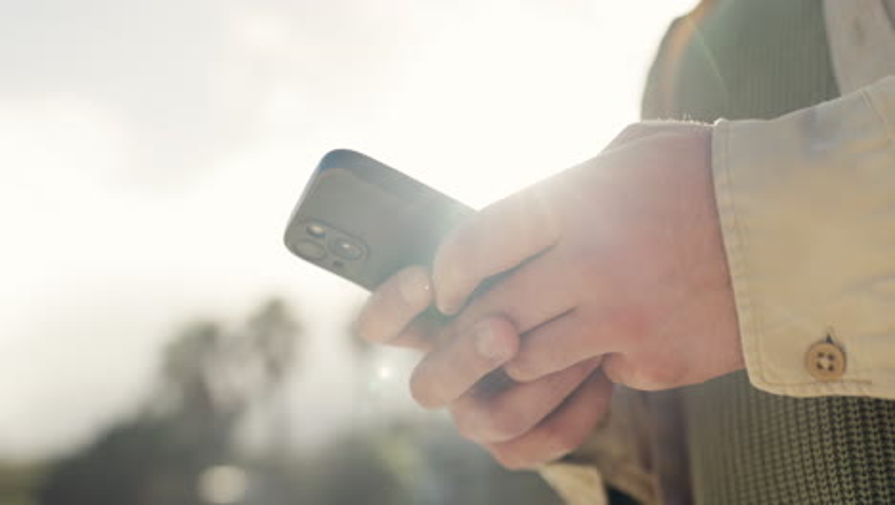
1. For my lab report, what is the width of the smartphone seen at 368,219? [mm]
75
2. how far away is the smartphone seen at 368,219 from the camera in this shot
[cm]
38.0
